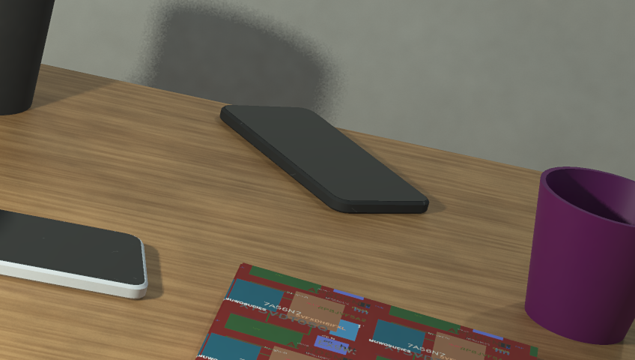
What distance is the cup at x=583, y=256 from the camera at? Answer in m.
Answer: 1.27 m.
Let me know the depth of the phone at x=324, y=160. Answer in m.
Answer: 1.44 m.
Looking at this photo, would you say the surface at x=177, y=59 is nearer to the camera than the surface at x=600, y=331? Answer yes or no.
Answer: No.
